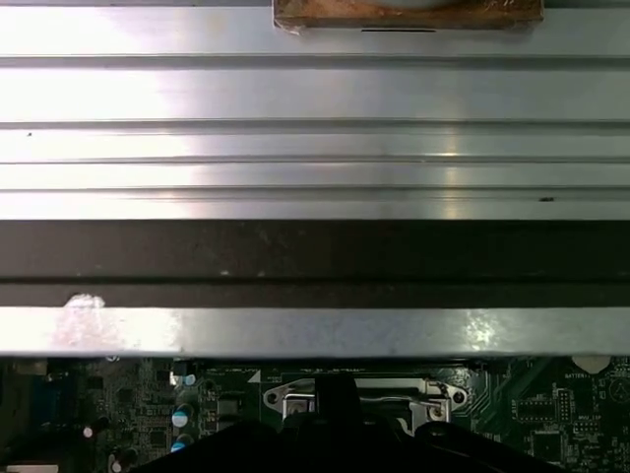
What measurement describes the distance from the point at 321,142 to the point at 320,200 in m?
0.04

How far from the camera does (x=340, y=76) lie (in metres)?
0.23

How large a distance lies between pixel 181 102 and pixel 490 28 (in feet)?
0.63

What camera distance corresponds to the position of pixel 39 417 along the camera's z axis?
186 mm

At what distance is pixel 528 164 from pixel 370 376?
0.527ft

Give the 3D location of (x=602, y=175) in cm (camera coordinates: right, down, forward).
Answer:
(17.8, -4.0, 23.7)

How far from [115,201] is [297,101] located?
0.13m

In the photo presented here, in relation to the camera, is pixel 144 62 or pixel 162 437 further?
pixel 144 62

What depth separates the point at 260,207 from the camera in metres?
0.24

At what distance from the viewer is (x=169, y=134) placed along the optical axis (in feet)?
0.77

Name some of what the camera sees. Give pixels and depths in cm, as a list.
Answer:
- cover (394, 383): 19.5 cm

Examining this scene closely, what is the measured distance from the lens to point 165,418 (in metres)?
0.20

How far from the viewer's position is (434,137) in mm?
237

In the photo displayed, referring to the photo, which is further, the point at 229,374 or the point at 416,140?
the point at 416,140

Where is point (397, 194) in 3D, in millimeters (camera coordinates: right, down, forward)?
(51, -28, 238)

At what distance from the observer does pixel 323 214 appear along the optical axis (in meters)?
0.23

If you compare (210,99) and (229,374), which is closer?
(229,374)

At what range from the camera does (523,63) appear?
0.772ft
